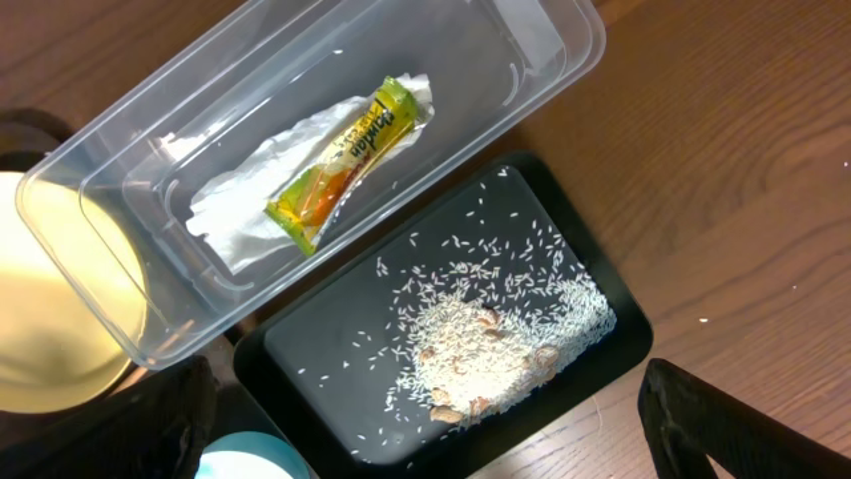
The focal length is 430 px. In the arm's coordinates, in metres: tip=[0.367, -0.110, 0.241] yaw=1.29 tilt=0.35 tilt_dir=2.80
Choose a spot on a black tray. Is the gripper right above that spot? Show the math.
Black tray: pixel (334, 347)
Where the gripper would land: (416, 256)
Gap right in the image ≈ -0.067 m
Gap up in the image ≈ -0.077 m
Image right, in the arm's axes = (cos(yaw), sin(yaw)) = (cos(1.29), sin(1.29)) = (0.277, 0.961)
Image up, in the arm's axes = (-sin(yaw), cos(yaw)) = (-0.961, 0.277)
Move = gap right × image right + gap up × image up = -0.067 × (0.277, 0.961) + (-0.077) × (-0.961, 0.277) = (0.055, -0.086) m
New position = tip + move = (0.367, -0.110) + (0.055, -0.086) = (0.422, -0.196) m
Length of the move = √(0.055² + (-0.086)²) = 0.102 m
Lined up (within 0.02 m)? 0.102 ≥ 0.02, so no
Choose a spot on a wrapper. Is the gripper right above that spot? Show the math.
Wrapper: pixel (343, 160)
Where the gripper would land: (416, 256)
Gap right in the image ≈ -0.052 m
Gap up in the image ≈ 0.071 m
Image right, in the arm's axes = (cos(yaw), sin(yaw)) = (cos(1.29), sin(1.29)) = (0.277, 0.961)
Image up, in the arm's axes = (-sin(yaw), cos(yaw)) = (-0.961, 0.277)
Move = gap right × image right + gap up × image up = -0.052 × (0.277, 0.961) + 0.071 × (-0.961, 0.277) = (-0.083, -0.030) m
New position = tip + move = (0.367, -0.110) + (-0.083, -0.030) = (0.284, -0.140) m
Length of the move = √((-0.083)² + (-0.030)²) = 0.088 m
Lined up (within 0.02 m)? 0.088 ≥ 0.02, so no
